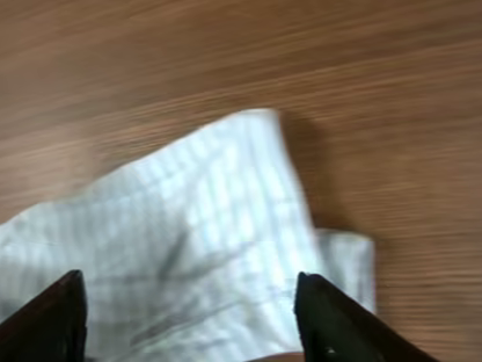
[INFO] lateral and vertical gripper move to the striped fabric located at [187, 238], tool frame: Left 0.8 cm / down 6.6 cm.
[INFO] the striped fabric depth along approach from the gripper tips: 10.8 cm.
